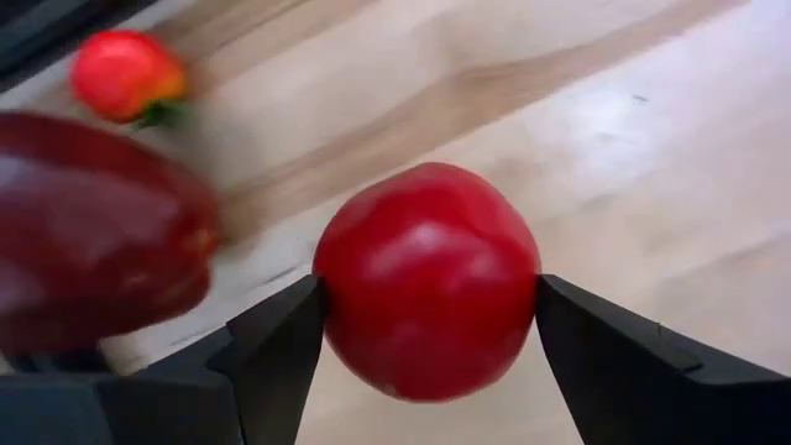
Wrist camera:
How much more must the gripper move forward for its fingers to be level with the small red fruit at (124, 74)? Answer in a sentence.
In the gripper's forward direction, the gap from the tips to the small red fruit at (124, 74) measures 4.3 centimetres.
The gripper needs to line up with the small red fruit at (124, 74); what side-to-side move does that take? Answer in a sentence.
For the fingers to line up with the small red fruit at (124, 74), the hand should shift 10.1 centimetres to the left.
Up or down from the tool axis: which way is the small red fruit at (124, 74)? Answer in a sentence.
For pointing at the small red fruit at (124, 74), the required vertical shift in the end effector's frame is up.
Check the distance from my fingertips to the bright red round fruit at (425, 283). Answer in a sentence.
The bright red round fruit at (425, 283) sits 1.7 centimetres from the gripper's fingertips.
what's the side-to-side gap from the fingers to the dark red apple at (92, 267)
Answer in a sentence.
The left-right offset of the dark red apple at (92, 267) with respect to the end effector is 9.6 centimetres to the left.
